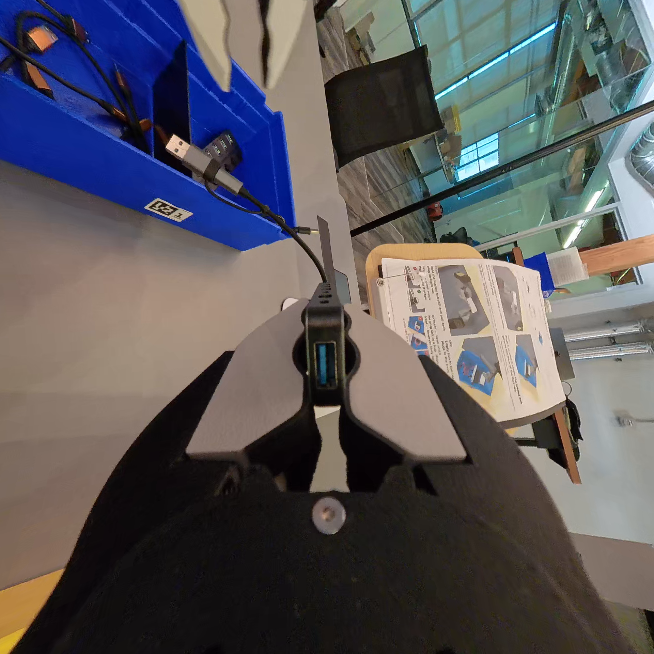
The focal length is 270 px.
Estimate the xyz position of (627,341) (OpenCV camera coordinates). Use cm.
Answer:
(367.2, 17.3, 335.5)

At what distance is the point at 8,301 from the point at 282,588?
30.5 cm

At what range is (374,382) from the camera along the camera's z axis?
0.270 ft

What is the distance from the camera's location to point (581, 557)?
4138mm

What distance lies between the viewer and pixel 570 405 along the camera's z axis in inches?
62.74

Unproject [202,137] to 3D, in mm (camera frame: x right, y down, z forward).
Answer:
(-188, -285, 414)

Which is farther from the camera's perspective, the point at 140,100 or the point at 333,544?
the point at 140,100

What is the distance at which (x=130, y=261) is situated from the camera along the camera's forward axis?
0.971ft

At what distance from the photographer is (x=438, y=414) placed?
0.238 ft

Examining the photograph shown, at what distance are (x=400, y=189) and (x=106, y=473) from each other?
5.60 meters

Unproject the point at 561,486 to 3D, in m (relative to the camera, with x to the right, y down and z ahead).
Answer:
(3.081, 2.097, 3.605)

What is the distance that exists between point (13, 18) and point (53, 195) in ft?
0.54

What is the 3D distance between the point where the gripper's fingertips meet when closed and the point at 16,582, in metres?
0.29

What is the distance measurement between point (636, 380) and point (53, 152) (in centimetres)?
509.2

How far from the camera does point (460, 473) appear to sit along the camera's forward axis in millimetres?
60

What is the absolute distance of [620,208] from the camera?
305.6 cm

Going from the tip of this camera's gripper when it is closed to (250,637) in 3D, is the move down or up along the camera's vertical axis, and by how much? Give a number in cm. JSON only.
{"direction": "down", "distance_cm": 5.2}

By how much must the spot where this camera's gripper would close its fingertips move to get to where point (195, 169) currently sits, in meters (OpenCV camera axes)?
(-0.094, -0.102, 0.051)

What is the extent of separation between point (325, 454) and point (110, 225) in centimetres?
47.1

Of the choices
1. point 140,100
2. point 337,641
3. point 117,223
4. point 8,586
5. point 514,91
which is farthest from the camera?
point 514,91

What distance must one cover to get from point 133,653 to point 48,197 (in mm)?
350

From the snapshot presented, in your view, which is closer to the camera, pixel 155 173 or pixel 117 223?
pixel 155 173

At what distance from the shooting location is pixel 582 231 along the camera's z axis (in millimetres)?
4030

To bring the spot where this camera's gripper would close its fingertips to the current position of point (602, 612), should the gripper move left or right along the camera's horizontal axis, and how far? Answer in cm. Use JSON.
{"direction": "right", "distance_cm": 4.2}

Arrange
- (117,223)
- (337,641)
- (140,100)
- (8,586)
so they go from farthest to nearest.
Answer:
(140,100) → (117,223) → (8,586) → (337,641)

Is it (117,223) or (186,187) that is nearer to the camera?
(186,187)

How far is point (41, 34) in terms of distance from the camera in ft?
0.85
